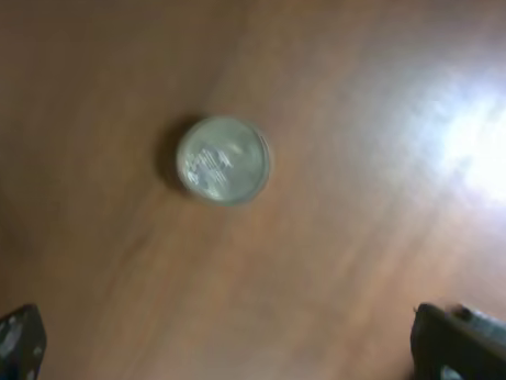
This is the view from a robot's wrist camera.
grip width for the small tin can: 7.9 centimeters
distance camera to the small tin can: 30.1 centimeters
